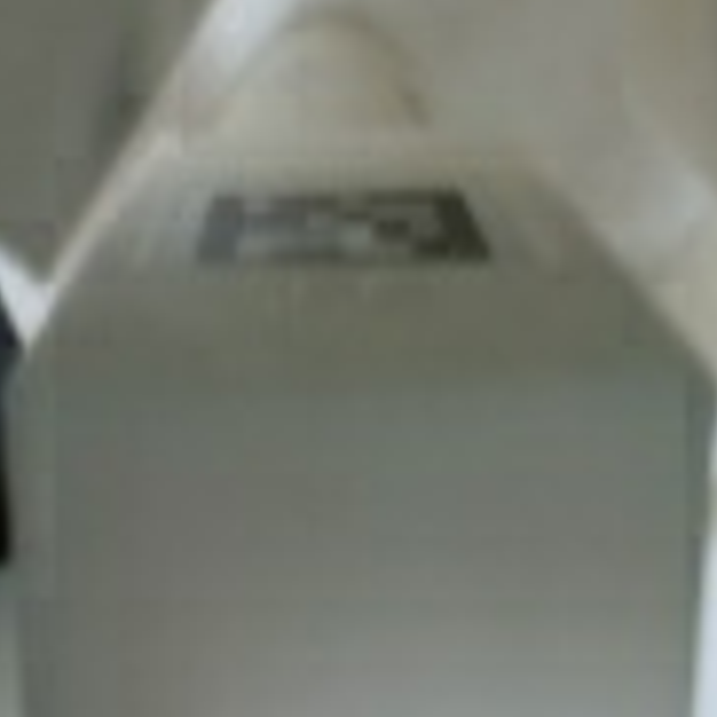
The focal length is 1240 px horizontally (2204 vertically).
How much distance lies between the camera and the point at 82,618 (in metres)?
0.069

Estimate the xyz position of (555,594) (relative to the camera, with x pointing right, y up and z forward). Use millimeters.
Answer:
(11, -7, 71)

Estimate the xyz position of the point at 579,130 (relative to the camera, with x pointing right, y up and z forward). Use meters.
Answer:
(0.026, 0.015, 0.149)

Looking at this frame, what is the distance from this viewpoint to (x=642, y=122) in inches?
5.77

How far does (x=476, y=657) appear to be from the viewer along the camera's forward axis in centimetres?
7.2

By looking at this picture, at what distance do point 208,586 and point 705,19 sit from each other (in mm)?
62

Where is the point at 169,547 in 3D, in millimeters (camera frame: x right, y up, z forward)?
(-10, -6, 68)

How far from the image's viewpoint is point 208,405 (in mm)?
67

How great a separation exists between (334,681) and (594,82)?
86mm

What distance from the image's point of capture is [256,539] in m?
0.069

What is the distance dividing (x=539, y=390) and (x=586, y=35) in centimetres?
8.3

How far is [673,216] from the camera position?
5.66 inches

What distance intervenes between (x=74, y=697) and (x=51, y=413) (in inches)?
0.41

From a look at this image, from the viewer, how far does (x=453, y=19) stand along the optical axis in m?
0.145

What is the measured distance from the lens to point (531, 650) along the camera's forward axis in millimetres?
72

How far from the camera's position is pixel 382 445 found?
0.068 metres
